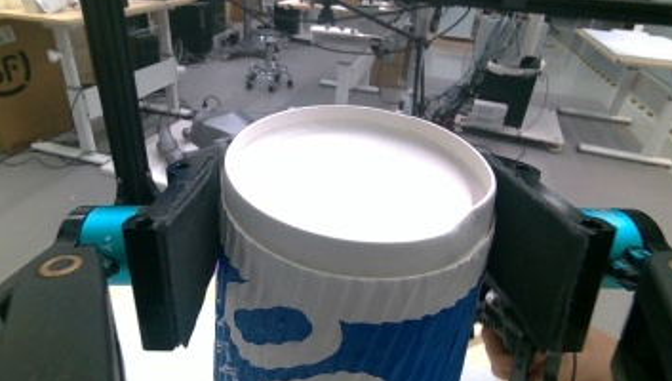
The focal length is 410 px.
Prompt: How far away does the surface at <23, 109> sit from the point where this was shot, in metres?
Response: It's 2.02 metres away.

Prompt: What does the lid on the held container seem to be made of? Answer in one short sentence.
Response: The lid seems to be made of plastic.

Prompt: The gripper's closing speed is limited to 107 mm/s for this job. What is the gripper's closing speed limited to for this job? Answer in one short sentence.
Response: The closing speed is limited to 107 mm/s.

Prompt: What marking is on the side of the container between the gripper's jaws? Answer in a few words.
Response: Pale lettering on blue

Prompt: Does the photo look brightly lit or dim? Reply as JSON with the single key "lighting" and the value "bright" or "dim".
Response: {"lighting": "bright"}

